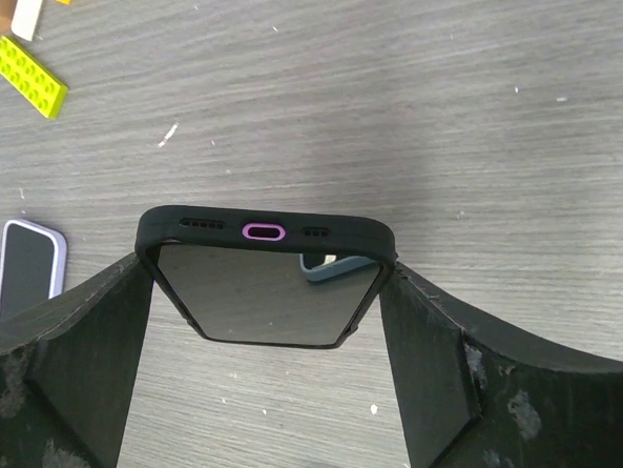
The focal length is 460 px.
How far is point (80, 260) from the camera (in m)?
0.400
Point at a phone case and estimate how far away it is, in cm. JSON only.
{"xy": [187, 225], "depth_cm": 12.0}
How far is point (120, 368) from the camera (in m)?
0.115
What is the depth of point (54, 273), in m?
0.401
